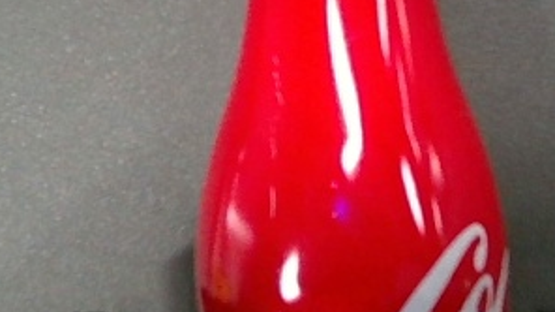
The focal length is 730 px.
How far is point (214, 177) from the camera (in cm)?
11.1
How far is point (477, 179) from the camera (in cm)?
10.8
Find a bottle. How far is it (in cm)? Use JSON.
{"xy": [353, 254], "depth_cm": 9.8}
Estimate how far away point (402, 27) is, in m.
0.103
